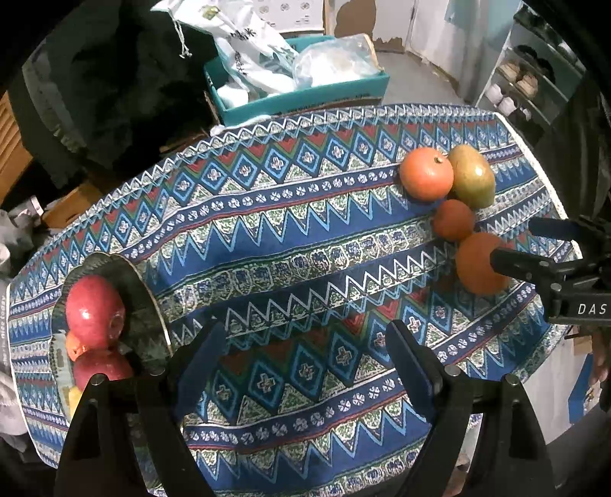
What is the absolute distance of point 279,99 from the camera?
327mm

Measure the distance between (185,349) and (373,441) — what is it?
170 millimetres

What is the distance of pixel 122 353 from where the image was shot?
182 millimetres

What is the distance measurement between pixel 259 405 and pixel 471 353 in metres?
0.200

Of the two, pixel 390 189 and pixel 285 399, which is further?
pixel 390 189

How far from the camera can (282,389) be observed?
0.525 feet

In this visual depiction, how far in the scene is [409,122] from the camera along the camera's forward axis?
0.267 metres

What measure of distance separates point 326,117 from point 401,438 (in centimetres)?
35.0

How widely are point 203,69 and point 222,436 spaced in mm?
618

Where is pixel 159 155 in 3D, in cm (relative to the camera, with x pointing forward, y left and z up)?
(59.7, 46.6, 32.8)

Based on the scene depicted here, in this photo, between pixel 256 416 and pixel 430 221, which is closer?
pixel 256 416

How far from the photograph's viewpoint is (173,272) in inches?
7.74

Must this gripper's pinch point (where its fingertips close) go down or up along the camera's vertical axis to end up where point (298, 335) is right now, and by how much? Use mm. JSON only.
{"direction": "down", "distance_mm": 28}

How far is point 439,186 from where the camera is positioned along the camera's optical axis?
20.6 cm

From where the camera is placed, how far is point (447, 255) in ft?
0.729

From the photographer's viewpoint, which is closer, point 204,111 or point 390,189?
point 390,189

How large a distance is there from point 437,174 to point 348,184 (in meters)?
0.099

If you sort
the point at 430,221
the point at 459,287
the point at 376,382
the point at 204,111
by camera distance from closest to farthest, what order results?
the point at 376,382 → the point at 459,287 → the point at 430,221 → the point at 204,111

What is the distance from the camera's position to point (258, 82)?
0.346 metres

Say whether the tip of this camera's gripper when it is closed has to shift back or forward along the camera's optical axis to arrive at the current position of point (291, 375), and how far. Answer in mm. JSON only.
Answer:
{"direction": "forward", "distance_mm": 35}

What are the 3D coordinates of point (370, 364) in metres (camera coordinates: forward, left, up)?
(0.179, -0.057, -0.090)

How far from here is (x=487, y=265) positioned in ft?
0.535

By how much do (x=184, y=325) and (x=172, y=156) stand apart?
0.206 metres

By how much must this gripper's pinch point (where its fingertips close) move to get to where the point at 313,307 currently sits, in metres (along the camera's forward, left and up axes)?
(0.064, -0.008, -0.007)

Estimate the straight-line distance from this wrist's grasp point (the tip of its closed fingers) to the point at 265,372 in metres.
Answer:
0.070

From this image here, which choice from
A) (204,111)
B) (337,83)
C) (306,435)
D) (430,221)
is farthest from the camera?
(204,111)

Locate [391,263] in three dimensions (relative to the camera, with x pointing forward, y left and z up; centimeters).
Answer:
(21.7, -8.5, -0.6)
